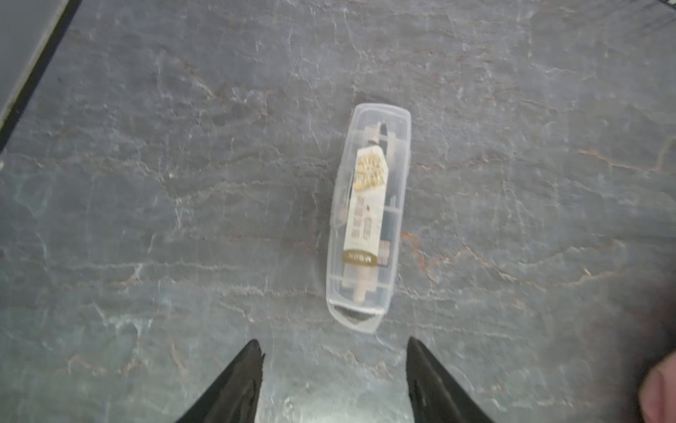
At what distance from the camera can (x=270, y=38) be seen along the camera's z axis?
17.7 cm

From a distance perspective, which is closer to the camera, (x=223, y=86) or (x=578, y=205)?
(x=223, y=86)

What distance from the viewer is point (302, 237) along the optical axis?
6.36 inches

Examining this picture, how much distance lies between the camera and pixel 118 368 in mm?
140

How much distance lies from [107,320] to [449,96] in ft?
0.911

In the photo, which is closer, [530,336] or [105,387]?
[105,387]

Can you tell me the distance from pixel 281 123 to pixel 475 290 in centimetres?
18.0

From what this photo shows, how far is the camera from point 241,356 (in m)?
0.081

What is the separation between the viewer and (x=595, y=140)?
19.9 centimetres

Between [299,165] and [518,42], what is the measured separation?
8.45 inches

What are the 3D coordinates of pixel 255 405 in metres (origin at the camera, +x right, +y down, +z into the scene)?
(-0.029, 0.064, 0.085)

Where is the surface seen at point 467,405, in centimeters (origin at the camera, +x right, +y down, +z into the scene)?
(3.5, 4.6, 6.1)

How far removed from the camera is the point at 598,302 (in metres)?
0.182

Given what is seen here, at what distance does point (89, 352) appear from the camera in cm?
13.9

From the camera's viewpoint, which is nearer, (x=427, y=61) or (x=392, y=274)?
(x=392, y=274)

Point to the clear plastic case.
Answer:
[367,215]

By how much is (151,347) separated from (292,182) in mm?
129

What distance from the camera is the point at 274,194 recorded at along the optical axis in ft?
0.535
